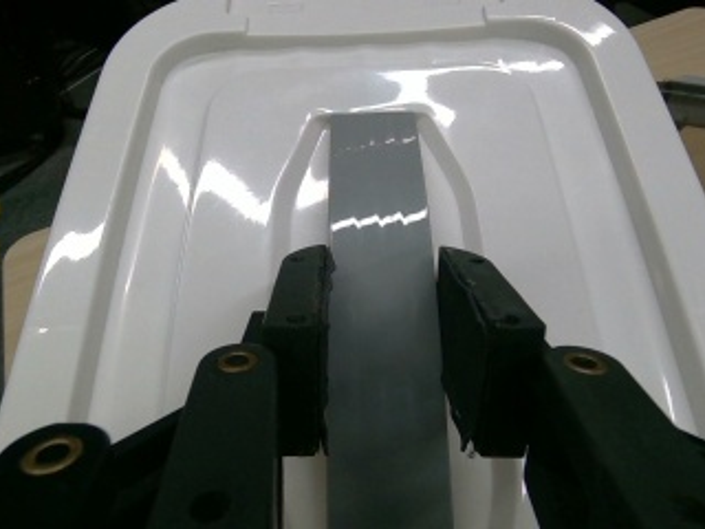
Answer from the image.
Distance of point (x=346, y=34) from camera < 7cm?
No
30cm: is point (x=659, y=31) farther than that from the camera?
Yes
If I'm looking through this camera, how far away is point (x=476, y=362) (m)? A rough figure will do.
Around 0.08m
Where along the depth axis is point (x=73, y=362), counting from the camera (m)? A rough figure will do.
Around 0.10m
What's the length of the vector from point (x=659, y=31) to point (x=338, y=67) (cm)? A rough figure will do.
Around 56cm
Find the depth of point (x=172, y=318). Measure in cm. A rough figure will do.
Around 11cm
